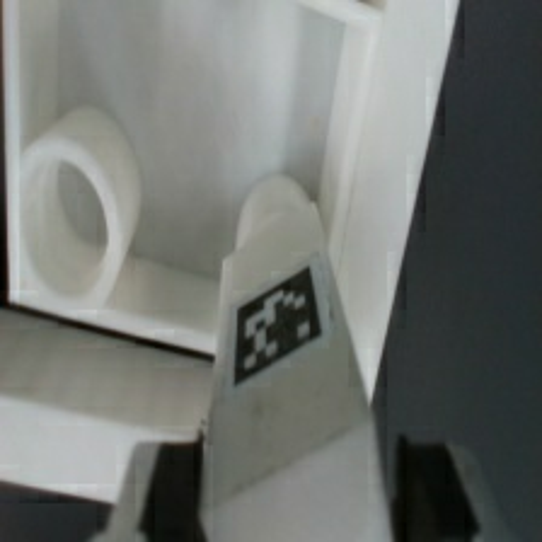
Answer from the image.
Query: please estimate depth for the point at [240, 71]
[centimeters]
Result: 13.8 centimeters
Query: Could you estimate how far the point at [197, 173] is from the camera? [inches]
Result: 5.7 inches
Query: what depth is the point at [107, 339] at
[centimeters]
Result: 15.7 centimeters
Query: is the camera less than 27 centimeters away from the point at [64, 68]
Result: Yep
